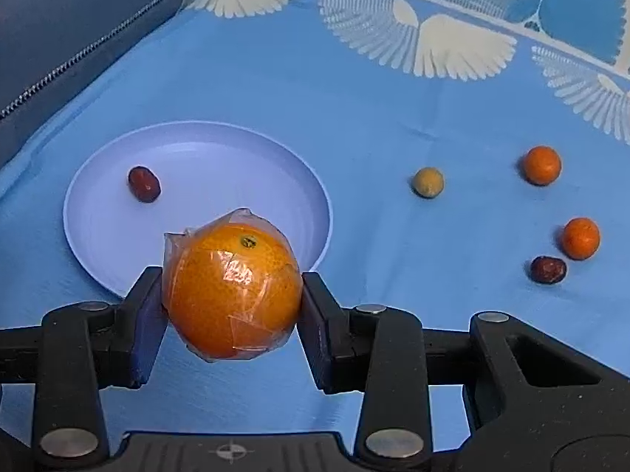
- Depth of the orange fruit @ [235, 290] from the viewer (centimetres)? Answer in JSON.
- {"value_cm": 11.8}
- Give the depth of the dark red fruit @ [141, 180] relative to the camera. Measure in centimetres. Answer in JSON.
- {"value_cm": 42.8}
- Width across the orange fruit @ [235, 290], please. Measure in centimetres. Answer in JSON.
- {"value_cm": 3.1}
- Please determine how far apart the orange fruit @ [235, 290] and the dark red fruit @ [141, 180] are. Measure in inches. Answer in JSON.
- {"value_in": 12.5}
